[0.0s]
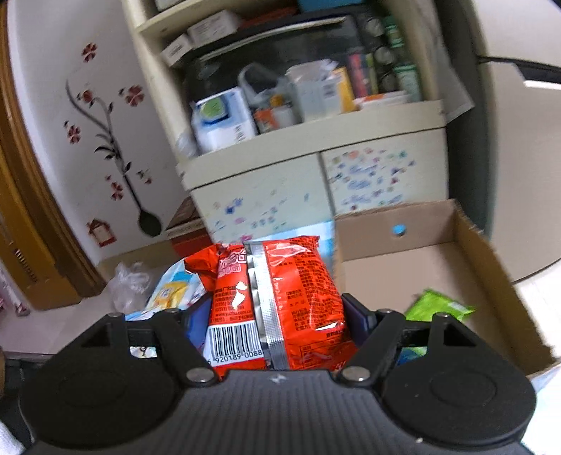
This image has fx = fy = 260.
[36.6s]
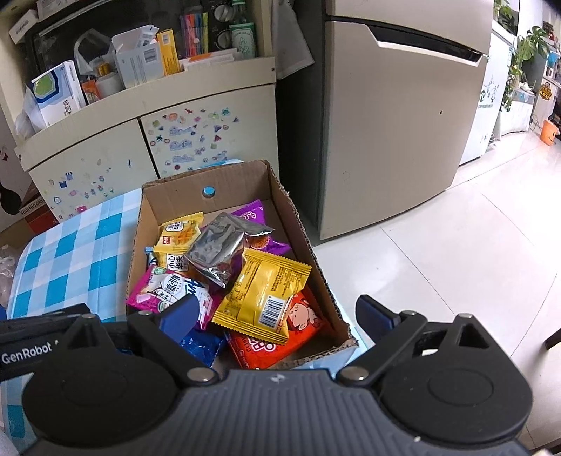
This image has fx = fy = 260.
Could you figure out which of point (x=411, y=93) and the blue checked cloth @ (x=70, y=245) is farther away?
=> point (x=411, y=93)
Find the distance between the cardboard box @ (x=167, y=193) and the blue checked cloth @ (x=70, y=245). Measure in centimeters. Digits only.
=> 24.4
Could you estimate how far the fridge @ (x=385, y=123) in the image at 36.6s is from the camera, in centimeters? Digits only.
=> 48.4
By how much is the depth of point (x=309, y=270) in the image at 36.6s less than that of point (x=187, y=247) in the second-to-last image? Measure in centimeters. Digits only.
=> 52.8
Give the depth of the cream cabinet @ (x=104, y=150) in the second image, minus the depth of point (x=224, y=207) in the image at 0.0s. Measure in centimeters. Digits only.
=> -13.5
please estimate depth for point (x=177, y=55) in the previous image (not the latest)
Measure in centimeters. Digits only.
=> 44.8
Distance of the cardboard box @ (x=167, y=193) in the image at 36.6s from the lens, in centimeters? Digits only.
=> 35.1
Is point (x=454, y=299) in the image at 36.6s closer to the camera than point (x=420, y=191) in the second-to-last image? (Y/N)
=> N.
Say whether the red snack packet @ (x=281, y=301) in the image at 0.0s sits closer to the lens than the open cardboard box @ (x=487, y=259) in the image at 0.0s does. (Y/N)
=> Y.
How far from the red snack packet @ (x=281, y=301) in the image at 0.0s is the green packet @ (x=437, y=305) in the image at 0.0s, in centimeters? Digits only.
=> 22.0
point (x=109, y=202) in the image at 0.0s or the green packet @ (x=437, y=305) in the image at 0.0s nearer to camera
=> green packet @ (x=437, y=305) in the image at 0.0s
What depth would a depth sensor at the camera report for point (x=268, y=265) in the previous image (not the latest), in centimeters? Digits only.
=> 13.0
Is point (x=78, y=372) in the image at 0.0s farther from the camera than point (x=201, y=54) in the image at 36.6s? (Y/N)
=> N.
